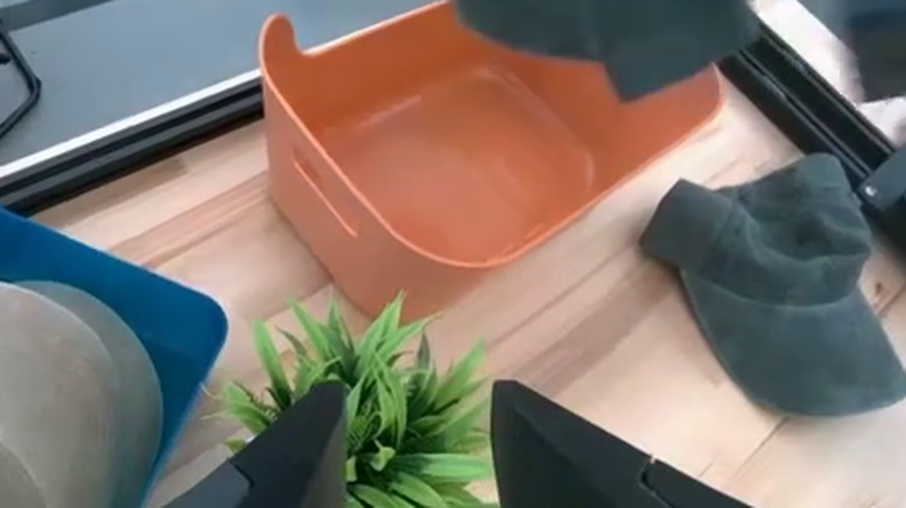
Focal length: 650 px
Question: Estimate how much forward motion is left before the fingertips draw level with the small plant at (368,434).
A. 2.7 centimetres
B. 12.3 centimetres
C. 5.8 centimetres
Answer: B. 12.3 centimetres

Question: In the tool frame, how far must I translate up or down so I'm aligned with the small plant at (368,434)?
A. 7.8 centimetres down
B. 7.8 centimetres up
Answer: A. 7.8 centimetres down

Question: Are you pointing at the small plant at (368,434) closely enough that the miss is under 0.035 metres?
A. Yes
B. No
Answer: B. No

